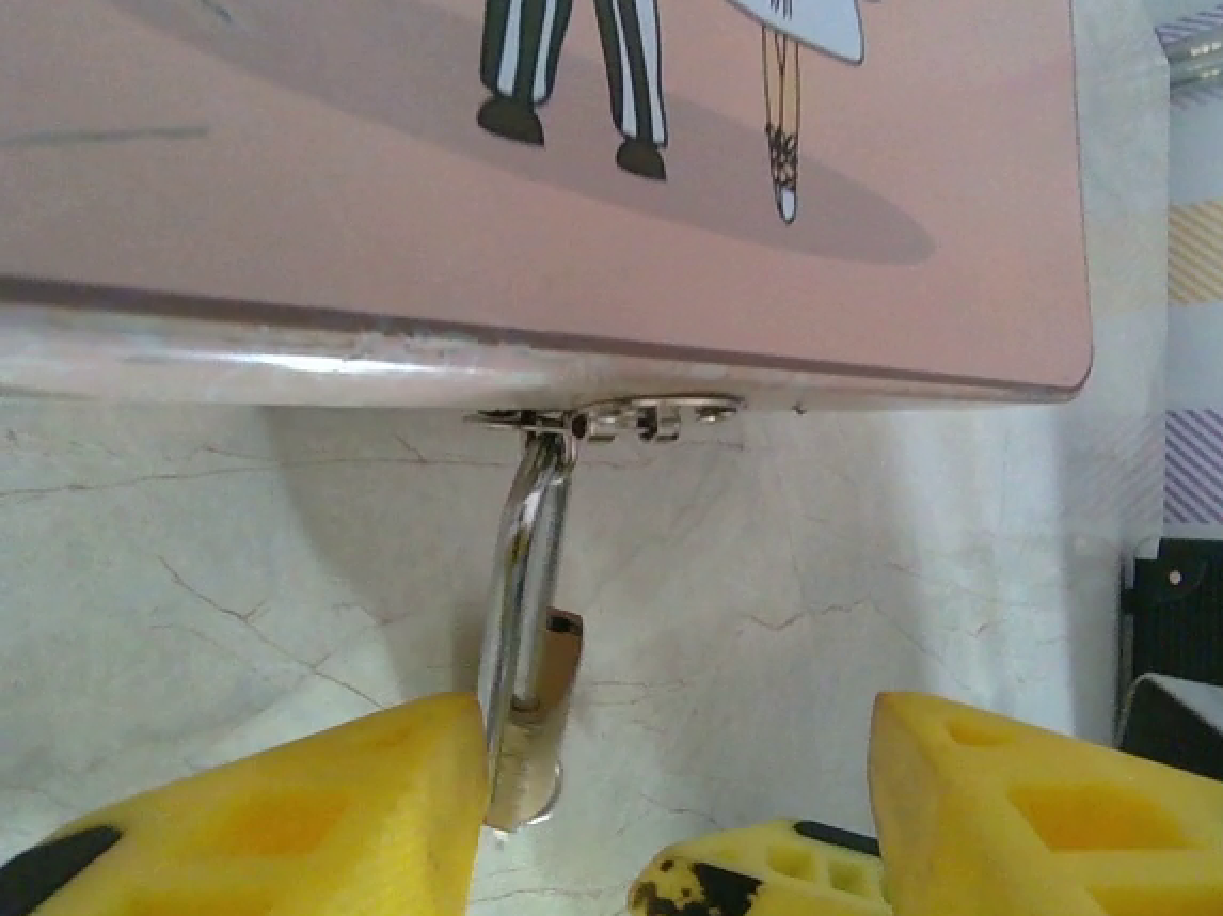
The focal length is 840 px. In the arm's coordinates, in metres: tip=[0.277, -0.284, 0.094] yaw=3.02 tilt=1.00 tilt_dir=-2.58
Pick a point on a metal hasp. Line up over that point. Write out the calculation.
Metal hasp: at (519, 712)
Going straight down, the gripper lands at: (330, 663)
Gap right in the picture ≈ 0.017 m
Gap up in the picture ≈ -0.007 m
Picture right, in the arm's axes = (cos(yaw), sin(yaw)) = (cos(3.02), sin(3.02)) = (-0.993, 0.121)
Picture up, in the arm's axes = (-sin(yaw), cos(yaw)) = (-0.121, -0.993)
Move = gap right × picture right + gap up × picture up = 0.017 × (-0.993, 0.121) + (-0.007) × (-0.121, -0.993) = (-0.016, 0.009) m
Target = tip + move = (0.277, -0.284) + (-0.016, 0.009) = (0.261, -0.275) m
Length of the move = √((-0.016)² + 0.009²) = 0.018 m
Lined up before moving (within 0.02 m)? 0.018 < 0.02, so yes
